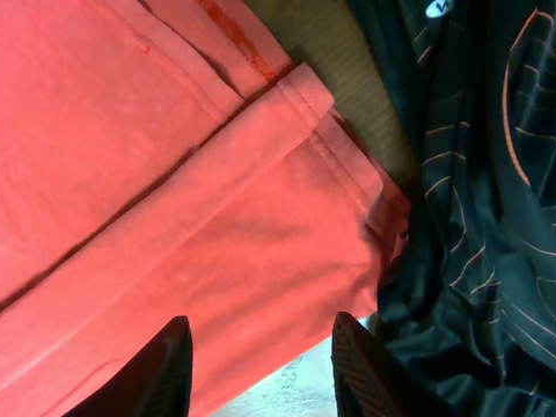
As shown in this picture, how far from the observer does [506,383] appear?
20.6cm

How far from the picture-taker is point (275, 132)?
203 mm

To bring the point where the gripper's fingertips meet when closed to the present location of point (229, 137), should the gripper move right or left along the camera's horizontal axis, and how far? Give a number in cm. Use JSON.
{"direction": "left", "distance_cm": 2.2}

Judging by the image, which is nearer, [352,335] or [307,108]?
[352,335]

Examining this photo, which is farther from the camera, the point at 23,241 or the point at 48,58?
the point at 23,241

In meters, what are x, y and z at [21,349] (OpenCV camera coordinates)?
(-0.176, 0.096, 0.247)

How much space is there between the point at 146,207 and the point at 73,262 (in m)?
0.062

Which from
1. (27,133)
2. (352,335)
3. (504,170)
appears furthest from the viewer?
(27,133)

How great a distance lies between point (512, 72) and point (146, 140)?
0.181 metres

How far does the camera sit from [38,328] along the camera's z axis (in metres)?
0.243

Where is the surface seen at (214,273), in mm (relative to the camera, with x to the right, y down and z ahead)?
(-39, 40, 230)

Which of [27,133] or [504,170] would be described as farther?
[27,133]

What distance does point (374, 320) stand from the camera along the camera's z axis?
0.754 ft

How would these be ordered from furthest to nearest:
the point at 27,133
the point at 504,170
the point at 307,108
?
the point at 27,133 → the point at 307,108 → the point at 504,170

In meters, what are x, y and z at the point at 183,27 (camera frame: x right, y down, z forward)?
(-0.051, -0.098, 0.199)

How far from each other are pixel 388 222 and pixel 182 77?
14.0 cm

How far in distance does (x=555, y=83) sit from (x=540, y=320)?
0.349 feet

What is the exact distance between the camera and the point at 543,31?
0.155 metres

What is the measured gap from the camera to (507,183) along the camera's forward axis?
0.492ft

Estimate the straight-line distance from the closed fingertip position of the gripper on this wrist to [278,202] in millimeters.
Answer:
129

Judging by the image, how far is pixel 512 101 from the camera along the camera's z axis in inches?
6.20

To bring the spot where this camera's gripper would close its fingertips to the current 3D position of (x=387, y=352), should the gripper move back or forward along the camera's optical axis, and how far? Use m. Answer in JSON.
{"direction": "back", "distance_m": 0.023}

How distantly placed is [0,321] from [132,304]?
3.75 inches

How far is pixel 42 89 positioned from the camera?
209mm

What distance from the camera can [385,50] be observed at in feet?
0.624

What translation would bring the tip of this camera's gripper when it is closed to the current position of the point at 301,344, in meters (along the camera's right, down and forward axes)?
(0.020, 0.051, 0.144)

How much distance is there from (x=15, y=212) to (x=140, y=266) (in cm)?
8.6
